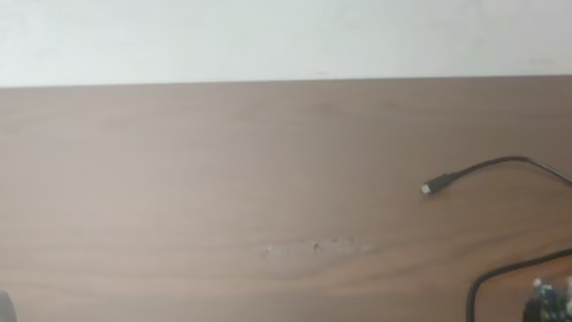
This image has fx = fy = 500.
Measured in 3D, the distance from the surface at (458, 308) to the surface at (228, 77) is 39 cm.
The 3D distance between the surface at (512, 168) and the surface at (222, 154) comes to 26 cm.
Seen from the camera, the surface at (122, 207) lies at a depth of 40 cm.
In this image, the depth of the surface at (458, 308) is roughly 32 cm.
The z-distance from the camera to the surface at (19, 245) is 35 cm.
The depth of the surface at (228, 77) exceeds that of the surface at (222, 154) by 14 cm.
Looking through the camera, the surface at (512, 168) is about 46 cm away.
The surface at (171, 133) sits 50 cm from the camera.
